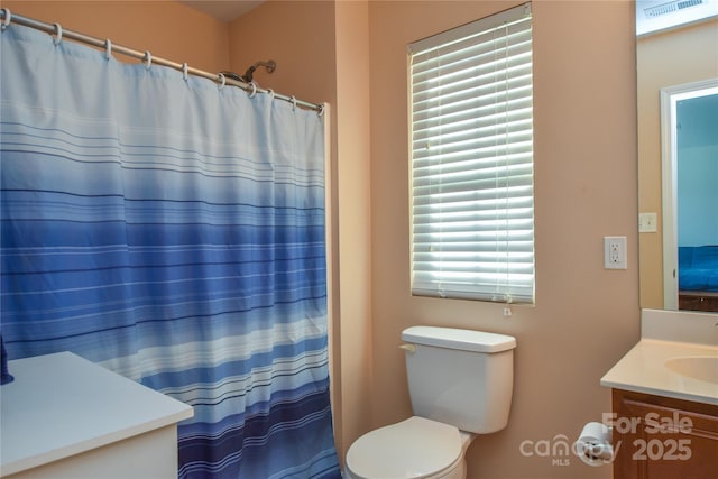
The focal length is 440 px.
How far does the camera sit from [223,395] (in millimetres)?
1624

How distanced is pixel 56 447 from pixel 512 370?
1.51 m

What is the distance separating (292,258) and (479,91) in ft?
3.51

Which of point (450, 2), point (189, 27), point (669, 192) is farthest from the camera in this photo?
point (189, 27)

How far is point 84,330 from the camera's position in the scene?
4.26 feet

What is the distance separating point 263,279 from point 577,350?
4.03ft

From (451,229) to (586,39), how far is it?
870 mm

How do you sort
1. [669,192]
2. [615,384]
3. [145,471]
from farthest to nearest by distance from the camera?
[669,192]
[615,384]
[145,471]

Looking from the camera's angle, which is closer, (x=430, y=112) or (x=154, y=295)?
(x=154, y=295)

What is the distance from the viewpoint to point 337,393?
2.05 m

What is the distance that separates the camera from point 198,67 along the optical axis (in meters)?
2.42

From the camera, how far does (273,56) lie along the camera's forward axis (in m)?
2.29

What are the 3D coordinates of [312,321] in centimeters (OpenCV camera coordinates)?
(-21, 37, 197)

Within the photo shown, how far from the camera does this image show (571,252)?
1.62m

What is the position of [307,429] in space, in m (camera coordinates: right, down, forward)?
(-0.23, 0.84, 1.94)

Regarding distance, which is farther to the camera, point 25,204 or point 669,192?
point 669,192

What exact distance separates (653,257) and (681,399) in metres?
0.59

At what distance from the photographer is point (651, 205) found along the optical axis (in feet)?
4.75

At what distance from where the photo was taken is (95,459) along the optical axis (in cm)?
73

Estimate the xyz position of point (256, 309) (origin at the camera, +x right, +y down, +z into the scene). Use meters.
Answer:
(-0.41, 0.28, 1.75)

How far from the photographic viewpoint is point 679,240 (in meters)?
1.41

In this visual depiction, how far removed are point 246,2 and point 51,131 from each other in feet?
4.93

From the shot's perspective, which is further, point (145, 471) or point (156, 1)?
point (156, 1)
